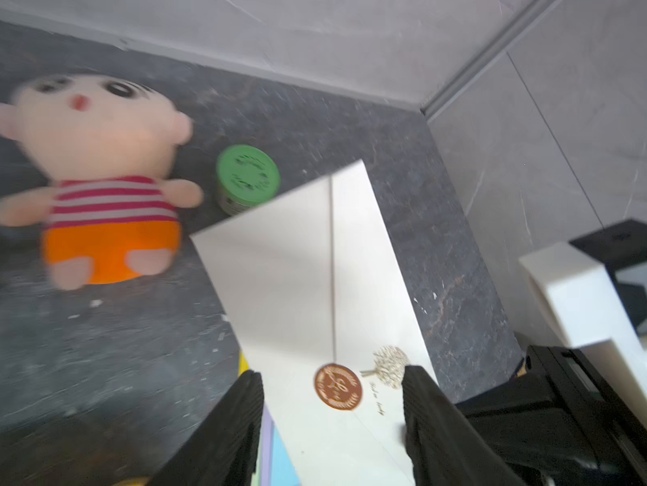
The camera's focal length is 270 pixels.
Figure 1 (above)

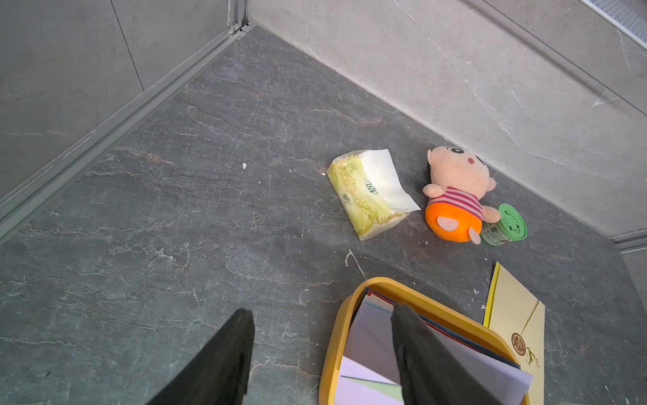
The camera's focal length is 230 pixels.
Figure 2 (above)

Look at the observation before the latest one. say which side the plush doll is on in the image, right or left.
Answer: left
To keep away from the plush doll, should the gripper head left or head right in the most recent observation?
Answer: left
